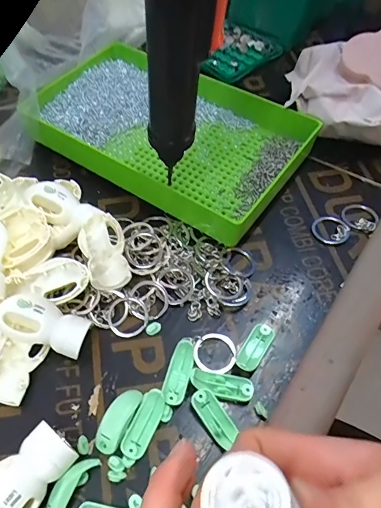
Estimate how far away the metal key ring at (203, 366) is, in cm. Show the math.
Endpoints: (193, 353), (236, 353)
Real size ≈ 3.0 cm
Size in the image = 236 - 193 = 43 px
Focal length ≈ 410 px
Depth = focal length · real size / size in the image = 410 · 3.0 / 43 = 28.6 cm
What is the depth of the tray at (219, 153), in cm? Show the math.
Endpoints: (50, 82), (276, 196)
Real size ≈ 23.6 cm
Size in the image = √((276 - 50)² + (196 - 82)²) = 253 px
Depth = focal length · real size / size in the image = 410 · 23.6 / 253 = 38.2 cm
